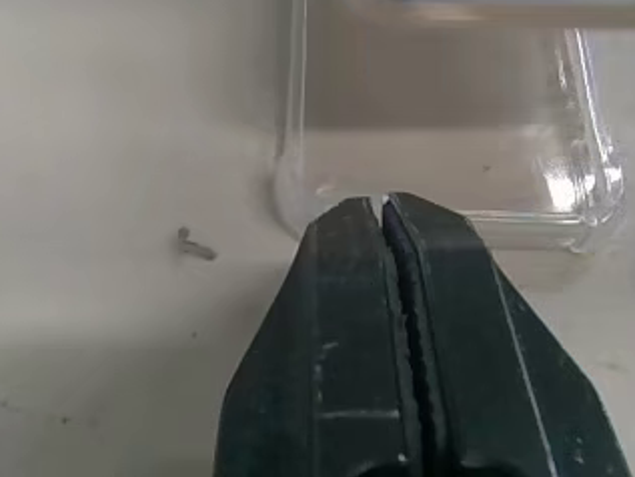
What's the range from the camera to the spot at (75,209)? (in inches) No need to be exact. 5in
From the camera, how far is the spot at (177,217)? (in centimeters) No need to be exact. 14cm
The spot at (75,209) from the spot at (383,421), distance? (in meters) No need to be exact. 0.09m
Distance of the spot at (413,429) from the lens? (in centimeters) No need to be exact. 6cm
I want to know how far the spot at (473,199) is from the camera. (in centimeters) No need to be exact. 14cm
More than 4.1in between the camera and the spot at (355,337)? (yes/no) no
